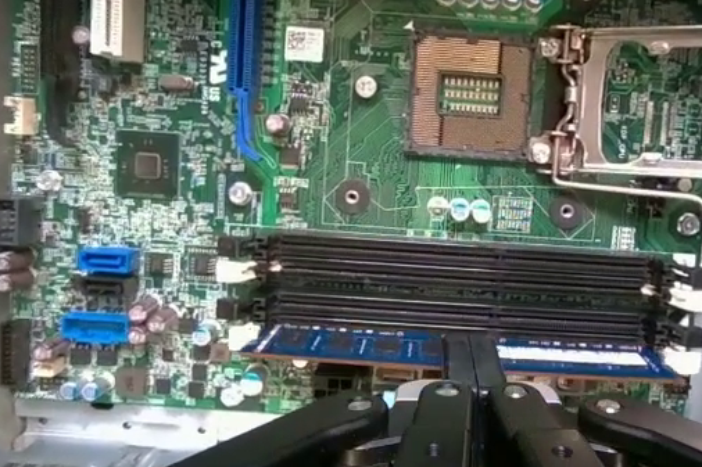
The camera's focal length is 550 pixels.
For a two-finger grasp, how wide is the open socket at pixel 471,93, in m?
0.04 m
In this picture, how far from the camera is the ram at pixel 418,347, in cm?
18 cm
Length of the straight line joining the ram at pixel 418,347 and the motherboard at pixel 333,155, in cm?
7 cm
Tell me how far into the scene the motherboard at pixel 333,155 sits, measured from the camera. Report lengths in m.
0.19 m
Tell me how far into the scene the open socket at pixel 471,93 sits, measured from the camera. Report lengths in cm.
19 cm
